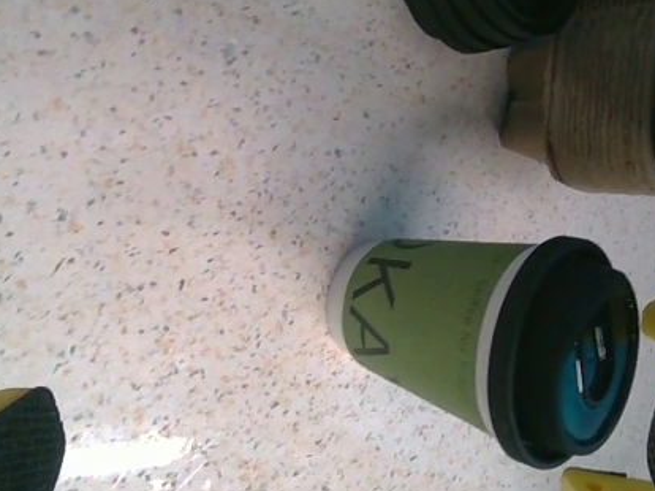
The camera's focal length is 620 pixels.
Q: The green paper cup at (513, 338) wider than 0.2m? Yes or no?
A: No
Q: answer left or right: which way must the black lid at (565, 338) move to be horizontally centred in the image?
A: Left
Q: With the gripper camera fixed, should the green paper cup be shifted right or left to centre it horizontally?
A: Left
